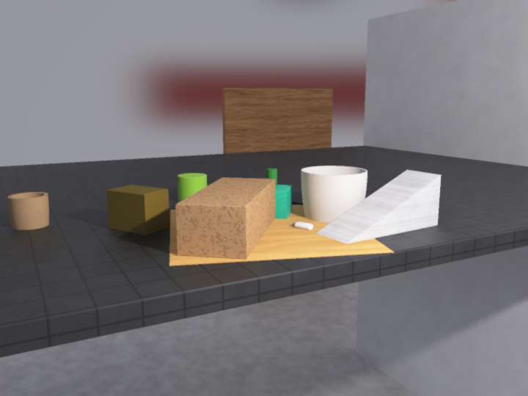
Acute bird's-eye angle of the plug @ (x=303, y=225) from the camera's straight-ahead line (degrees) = 51
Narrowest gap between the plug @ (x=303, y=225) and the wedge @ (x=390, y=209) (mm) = 16
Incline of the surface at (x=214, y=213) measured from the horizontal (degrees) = 90
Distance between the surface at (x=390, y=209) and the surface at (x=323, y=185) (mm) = 108
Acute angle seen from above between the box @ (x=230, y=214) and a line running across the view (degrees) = 79
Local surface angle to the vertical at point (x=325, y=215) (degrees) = 9
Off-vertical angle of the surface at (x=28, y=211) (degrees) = 2
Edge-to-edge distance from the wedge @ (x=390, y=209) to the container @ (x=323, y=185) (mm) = 16
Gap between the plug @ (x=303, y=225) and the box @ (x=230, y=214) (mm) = 33
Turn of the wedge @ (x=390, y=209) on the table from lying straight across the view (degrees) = 32
